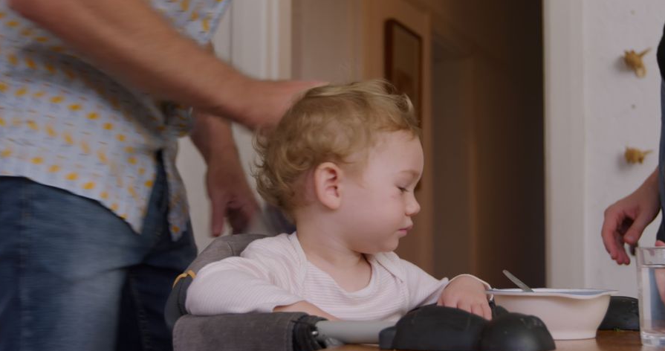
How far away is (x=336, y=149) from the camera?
121cm

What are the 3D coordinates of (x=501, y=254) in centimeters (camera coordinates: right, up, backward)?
(119, -56, -589)

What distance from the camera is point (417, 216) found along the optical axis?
178 inches

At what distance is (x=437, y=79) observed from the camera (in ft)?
17.9

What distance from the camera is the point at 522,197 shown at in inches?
253

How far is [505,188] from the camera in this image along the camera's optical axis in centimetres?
608

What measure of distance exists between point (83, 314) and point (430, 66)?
391 centimetres

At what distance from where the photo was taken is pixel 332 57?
4072 mm

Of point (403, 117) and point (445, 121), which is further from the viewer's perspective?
point (445, 121)

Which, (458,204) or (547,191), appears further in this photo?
(458,204)

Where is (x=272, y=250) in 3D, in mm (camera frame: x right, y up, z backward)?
(-82, -102, -1151)

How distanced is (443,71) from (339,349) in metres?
4.79

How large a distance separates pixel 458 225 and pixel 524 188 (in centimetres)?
130

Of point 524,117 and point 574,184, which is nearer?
point 574,184

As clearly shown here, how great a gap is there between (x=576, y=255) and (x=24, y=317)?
67.1 inches

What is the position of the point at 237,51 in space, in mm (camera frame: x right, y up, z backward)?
(-288, 375, -2553)

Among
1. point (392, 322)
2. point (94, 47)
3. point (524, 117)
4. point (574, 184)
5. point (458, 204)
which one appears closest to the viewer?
point (392, 322)

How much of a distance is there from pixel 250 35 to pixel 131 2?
1.52 m

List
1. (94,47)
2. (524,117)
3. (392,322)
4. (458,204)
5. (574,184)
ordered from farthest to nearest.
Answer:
(524,117), (458,204), (574,184), (94,47), (392,322)

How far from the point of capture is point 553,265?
2396 mm

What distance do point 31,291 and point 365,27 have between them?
3.14m

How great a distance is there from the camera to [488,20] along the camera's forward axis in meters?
5.65

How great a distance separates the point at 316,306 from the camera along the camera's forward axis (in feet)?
3.48
